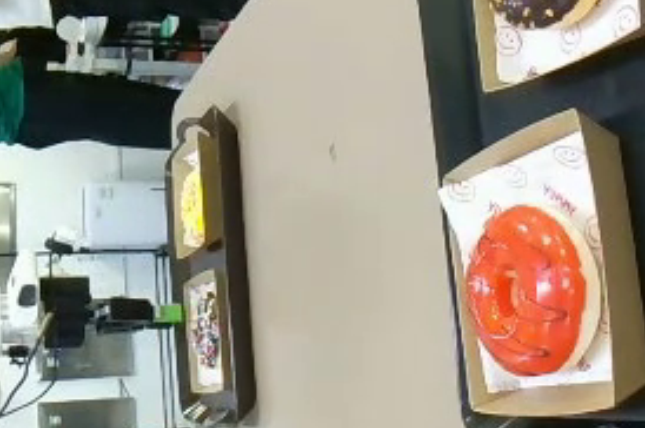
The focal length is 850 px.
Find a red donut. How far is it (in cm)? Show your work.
Location: (533, 281)
Endpoints: (514, 207), (550, 372)
Size in pixels = √((550 - 514)² + (372 - 207)²) = 169 px
True size ≈ 8.7 cm
Distance = focal length × true size / size in pixels = 850 × 8.7 / 169 = 43.8 cm
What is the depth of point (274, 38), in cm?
84.5
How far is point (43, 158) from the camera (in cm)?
414.1
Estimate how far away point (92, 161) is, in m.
4.212
